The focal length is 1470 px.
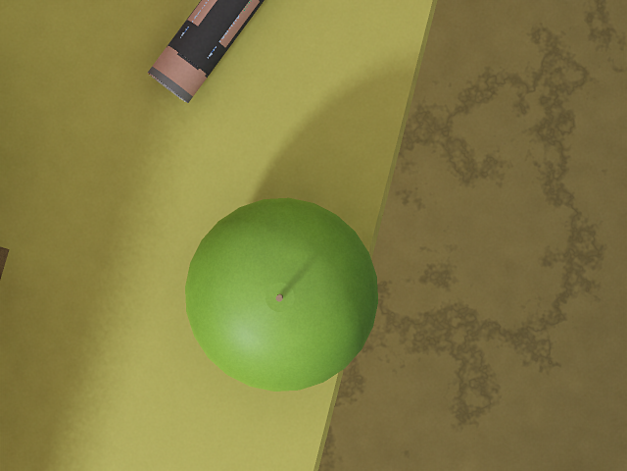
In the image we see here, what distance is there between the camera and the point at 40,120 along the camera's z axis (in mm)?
622

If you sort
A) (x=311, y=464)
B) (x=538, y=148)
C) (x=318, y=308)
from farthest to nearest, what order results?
(x=538, y=148), (x=311, y=464), (x=318, y=308)

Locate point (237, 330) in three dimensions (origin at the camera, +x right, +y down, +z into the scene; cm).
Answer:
(-2.9, 3.6, 55.5)

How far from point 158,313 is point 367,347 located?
75.1cm

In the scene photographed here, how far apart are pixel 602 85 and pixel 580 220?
0.13 m

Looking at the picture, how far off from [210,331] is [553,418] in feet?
2.78

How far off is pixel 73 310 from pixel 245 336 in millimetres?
101

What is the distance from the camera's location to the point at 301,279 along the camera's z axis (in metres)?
0.55

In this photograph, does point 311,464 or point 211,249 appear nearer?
point 211,249

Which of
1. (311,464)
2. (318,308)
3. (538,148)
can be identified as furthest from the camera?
(538,148)

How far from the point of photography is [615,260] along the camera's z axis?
1361 millimetres

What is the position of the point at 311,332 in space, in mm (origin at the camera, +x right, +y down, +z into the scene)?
(-1, 36, 554)

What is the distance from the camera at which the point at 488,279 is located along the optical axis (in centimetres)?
136.0

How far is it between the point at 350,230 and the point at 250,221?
0.134ft

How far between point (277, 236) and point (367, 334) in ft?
0.18

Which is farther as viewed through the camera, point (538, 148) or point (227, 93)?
point (538, 148)

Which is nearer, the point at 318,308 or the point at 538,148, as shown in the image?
the point at 318,308

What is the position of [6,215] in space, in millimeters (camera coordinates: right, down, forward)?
(-129, -8, 622)

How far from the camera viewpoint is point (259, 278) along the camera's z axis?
1.811ft

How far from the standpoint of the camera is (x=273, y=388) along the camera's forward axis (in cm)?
57.3

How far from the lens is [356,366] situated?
4.462 ft

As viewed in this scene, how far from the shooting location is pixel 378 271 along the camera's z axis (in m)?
1.36

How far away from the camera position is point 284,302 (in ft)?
1.81
